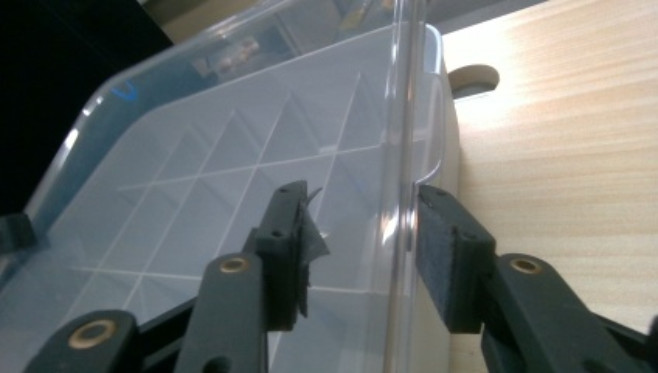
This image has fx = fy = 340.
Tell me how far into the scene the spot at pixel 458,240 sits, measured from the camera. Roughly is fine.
3 in

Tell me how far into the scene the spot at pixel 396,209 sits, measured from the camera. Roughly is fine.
4 in

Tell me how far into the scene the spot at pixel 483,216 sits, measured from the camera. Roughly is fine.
8 in

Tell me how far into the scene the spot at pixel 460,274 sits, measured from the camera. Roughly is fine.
3 in

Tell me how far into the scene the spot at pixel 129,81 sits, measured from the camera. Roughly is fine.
13 in

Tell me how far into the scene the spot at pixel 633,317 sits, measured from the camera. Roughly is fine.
5 in

